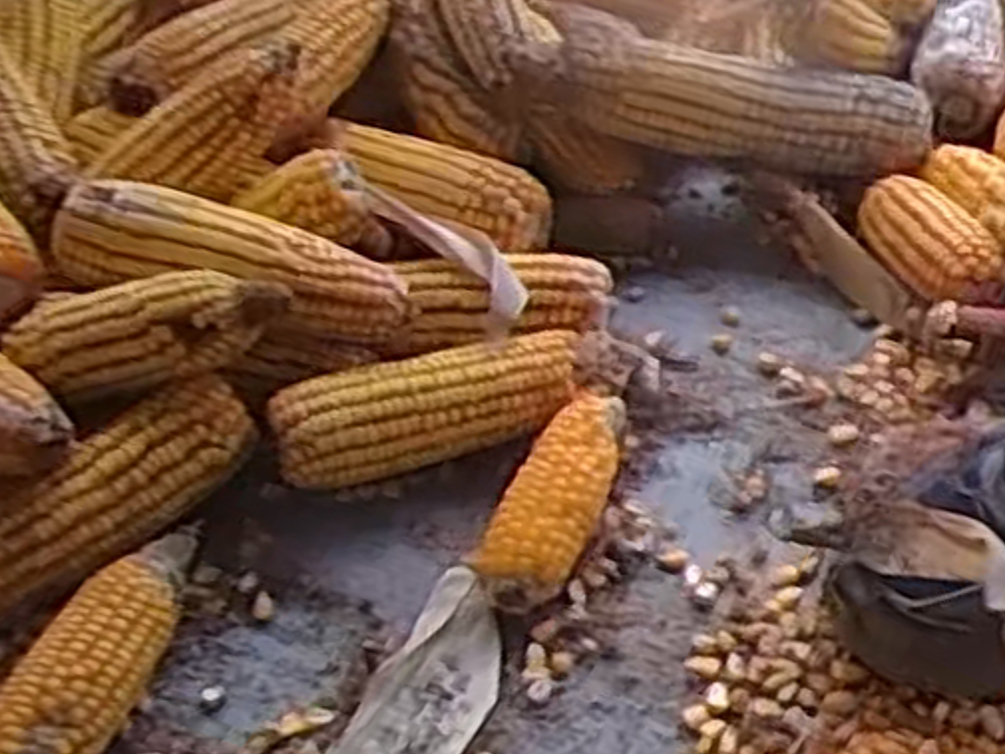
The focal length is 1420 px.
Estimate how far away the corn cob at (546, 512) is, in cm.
58.4
